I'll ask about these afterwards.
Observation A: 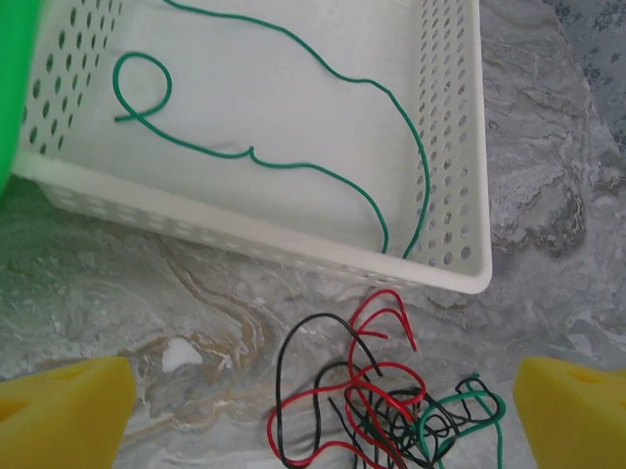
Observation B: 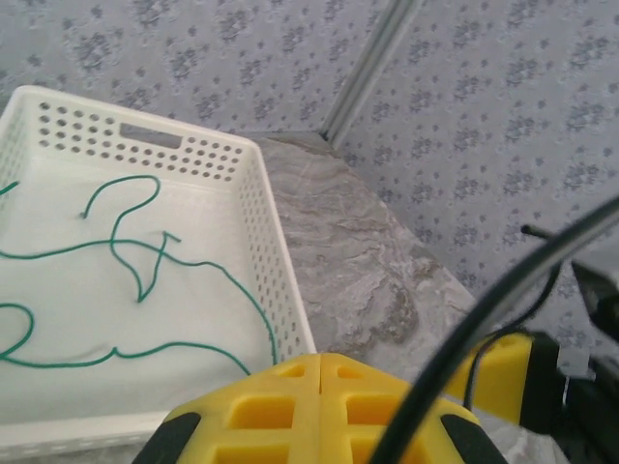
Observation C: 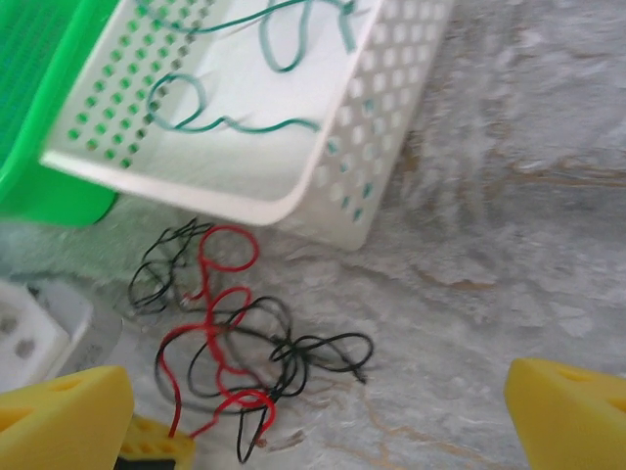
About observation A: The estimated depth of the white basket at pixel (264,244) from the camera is 18 cm.
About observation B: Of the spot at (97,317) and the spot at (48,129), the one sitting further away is the spot at (48,129).
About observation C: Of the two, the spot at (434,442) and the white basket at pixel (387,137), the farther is the white basket at pixel (387,137).
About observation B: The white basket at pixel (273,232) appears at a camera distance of 40 cm.
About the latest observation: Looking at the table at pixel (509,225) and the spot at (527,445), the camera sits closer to the spot at (527,445).
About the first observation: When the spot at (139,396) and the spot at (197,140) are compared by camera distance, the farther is the spot at (197,140).
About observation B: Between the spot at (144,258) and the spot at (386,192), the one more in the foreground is the spot at (144,258).
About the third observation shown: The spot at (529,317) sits 17 cm from the camera.
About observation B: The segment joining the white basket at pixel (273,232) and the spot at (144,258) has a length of 13 cm.
